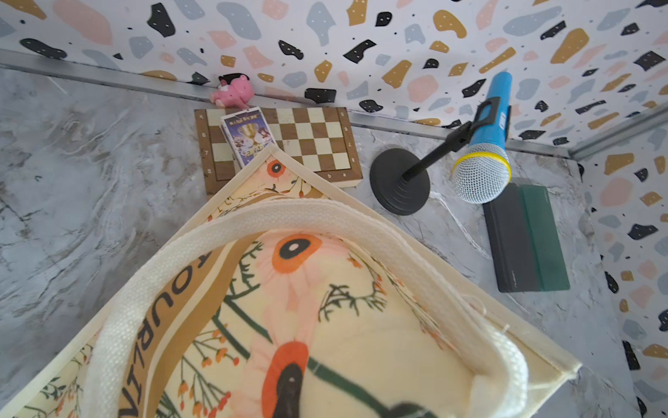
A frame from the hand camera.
range to the spot at pixel (281, 378) (centimeters):
9.3
depth diff the spot at pixel (120, 132) - the spot at pixel (268, 279) (centimeters):
24.5
the spot at pixel (305, 43) to the spot at pixel (9, 100) dist (centimeters):
38.4
depth to the spot at pixel (305, 43) (centimeters):
41.9
depth at the spot at pixel (586, 88) (centimeters):
57.3
